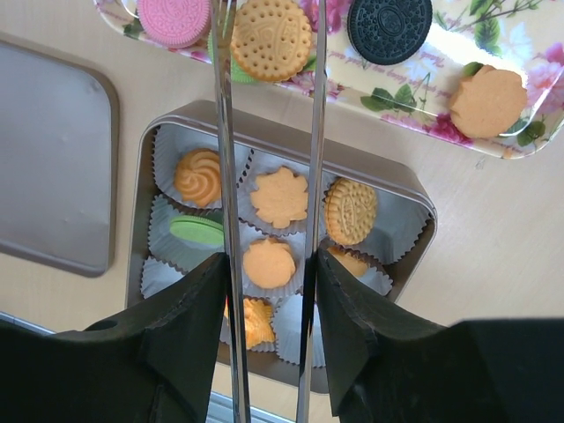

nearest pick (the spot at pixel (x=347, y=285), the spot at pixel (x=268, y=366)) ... the spot at pixel (x=347, y=285)
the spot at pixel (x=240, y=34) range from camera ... 7.6 inches
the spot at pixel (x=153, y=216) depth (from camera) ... 10.3 inches
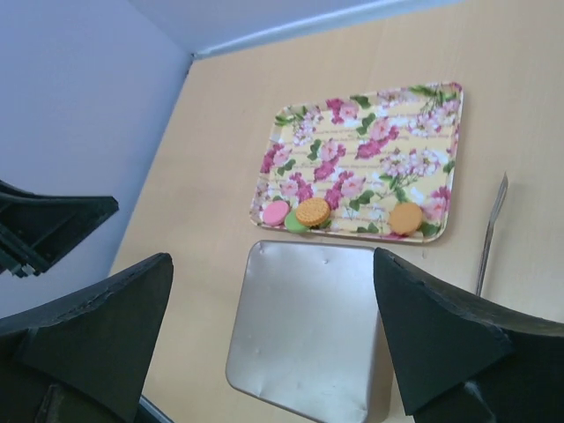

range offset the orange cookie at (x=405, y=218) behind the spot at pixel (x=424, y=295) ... 12.2 inches
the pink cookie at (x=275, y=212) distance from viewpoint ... 20.6 inches
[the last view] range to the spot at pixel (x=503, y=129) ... 15.4 inches
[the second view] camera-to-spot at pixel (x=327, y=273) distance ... 15.0 inches
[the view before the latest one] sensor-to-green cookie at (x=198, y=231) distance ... 10.1 inches
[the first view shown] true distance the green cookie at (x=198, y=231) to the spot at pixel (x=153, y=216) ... 1.5 inches
